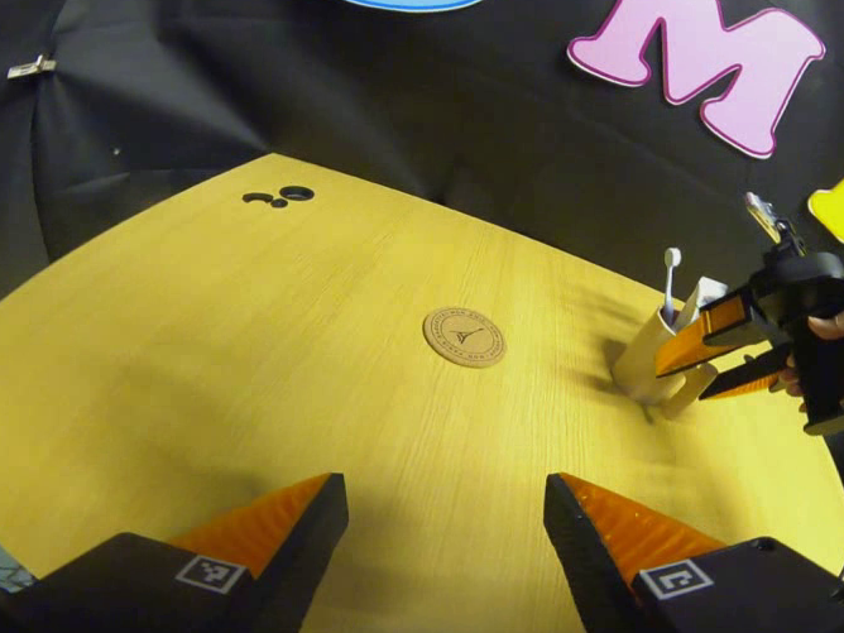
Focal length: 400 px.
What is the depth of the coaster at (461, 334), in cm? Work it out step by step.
Physical size ≈ 9.1 cm
Opposite edges: (423, 323), (506, 351)
Size in pixels = √((506 − 423)² + (351 − 323)²) = 88 px
Distance = focal length × physical size / size in pixels = 400 × 9.1 / 88 = 41.4 cm
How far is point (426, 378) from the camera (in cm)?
34.9
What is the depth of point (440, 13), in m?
0.410
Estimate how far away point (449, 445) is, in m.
0.296
